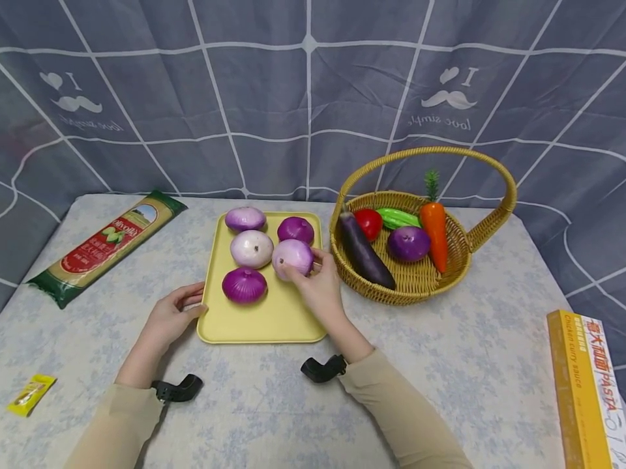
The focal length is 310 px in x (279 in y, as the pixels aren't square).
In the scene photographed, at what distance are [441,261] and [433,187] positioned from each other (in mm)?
157

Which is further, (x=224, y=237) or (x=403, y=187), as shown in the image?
(x=403, y=187)

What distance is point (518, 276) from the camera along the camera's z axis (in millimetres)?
615

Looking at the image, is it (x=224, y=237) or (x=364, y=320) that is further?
(x=224, y=237)

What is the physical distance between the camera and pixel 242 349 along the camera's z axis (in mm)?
496

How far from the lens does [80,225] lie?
624mm

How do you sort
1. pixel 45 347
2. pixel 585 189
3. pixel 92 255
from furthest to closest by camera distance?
pixel 585 189 → pixel 92 255 → pixel 45 347

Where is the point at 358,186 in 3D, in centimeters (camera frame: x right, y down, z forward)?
(9.8, -11.5, 67.1)

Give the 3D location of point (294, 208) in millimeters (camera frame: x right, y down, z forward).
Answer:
(-43, -66, 697)

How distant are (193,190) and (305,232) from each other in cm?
28.5

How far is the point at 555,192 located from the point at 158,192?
33.18 inches

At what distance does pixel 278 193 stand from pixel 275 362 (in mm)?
400

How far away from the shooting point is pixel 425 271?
600mm

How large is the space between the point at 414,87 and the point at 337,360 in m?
0.470

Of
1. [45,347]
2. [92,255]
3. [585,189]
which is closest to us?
[45,347]

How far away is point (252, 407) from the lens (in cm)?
44.4

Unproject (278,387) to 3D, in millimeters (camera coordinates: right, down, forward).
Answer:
(-53, 257, 465)

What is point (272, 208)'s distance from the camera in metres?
0.689

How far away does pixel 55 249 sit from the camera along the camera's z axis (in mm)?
582

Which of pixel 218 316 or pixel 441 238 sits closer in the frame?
pixel 218 316

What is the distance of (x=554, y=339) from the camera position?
525 mm

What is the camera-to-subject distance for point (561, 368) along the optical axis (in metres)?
0.490

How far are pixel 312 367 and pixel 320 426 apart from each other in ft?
0.289
